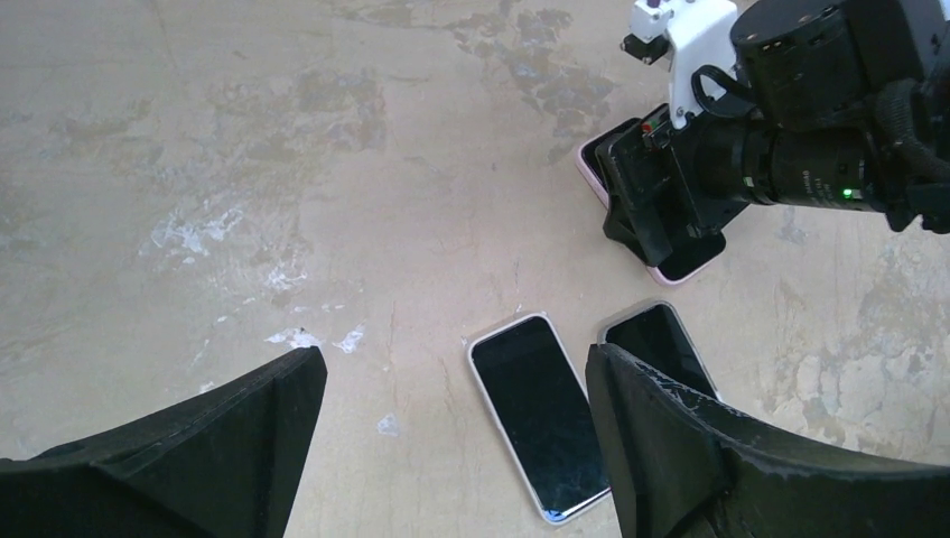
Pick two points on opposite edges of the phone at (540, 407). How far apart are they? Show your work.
True size: about 14.9 cm
Edges: (502, 328), (588, 506)
Size in pixels = sqrt((588 - 502)^2 + (506 - 328)^2) = 198 px
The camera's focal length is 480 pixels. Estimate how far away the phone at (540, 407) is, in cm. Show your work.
Depth = focal length * true size / size in pixels = 480 * 14.9 / 198 = 36.1 cm
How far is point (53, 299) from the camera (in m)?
0.340
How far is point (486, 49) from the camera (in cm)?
45.9
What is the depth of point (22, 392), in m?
0.323
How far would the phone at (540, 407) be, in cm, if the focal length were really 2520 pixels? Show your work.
Depth = focal length * true size / size in pixels = 2520 * 14.9 / 198 = 189.6 cm
